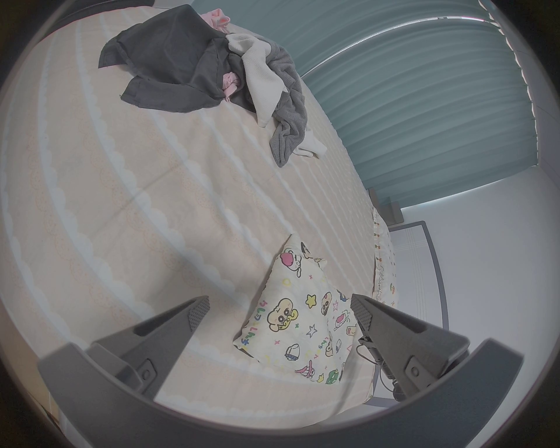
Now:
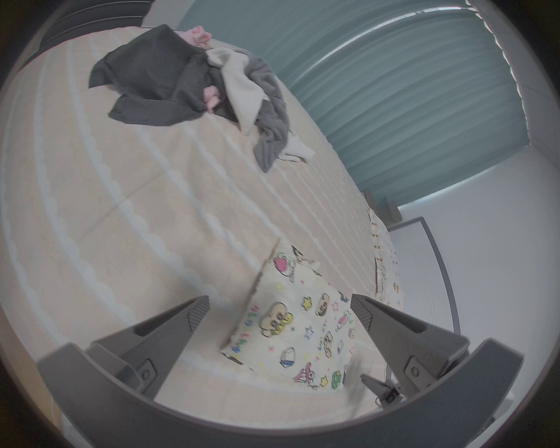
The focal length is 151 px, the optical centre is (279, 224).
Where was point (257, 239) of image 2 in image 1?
[272, 236]
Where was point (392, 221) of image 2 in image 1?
[393, 222]
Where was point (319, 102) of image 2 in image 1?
[329, 97]
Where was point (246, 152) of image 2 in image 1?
[263, 144]
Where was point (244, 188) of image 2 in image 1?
[260, 183]
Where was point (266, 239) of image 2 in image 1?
[280, 235]
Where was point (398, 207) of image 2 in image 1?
[401, 209]
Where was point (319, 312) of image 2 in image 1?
[322, 311]
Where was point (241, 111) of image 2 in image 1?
[260, 102]
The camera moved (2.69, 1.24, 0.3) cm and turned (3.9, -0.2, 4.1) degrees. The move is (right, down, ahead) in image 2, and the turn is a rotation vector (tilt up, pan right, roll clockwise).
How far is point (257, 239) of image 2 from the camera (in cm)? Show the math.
Match in image 1: (272, 236)
Lens distortion: small
Corrected for the turn = (272, 236) rotated by (-3.9, 0.2, -4.1) degrees = (274, 247)
Parallax in x = 274 − 257 = 17 px
Pixels from centre = 274 − 279 = -5 px
Depth = (focal length × move right − pixels from centre × move ahead) ÷ parallax = (151 × 2.69 − (-5) × 0.3) ÷ 17 = (406.19 − (-1.5)) ÷ 17 = 407.69 ÷ 17 = 24.0 cm
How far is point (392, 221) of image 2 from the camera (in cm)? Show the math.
Match in image 1: (393, 222)
Lens distortion: too large to triangulate
Depth by eye ≈ 131.7 cm
